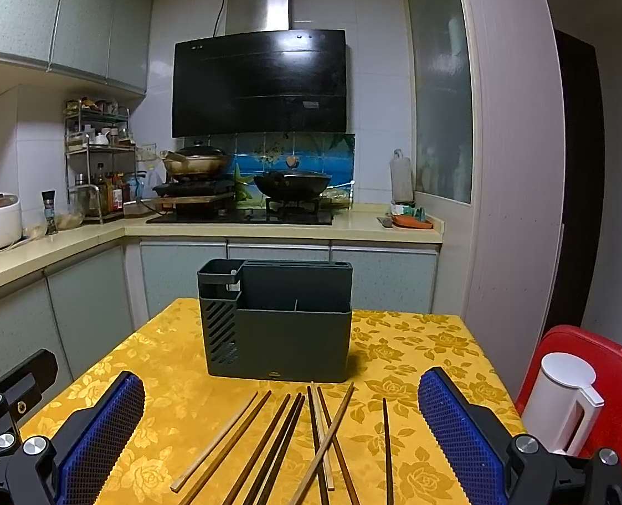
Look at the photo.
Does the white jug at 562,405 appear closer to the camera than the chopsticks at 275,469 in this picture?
No.
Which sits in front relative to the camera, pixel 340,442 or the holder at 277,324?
Pixel 340,442.
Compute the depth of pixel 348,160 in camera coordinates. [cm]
164.2 cm.
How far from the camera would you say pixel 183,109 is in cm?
149.5 cm.
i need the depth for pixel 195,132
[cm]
152.4 cm.
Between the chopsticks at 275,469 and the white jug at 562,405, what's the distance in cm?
54.8 cm.
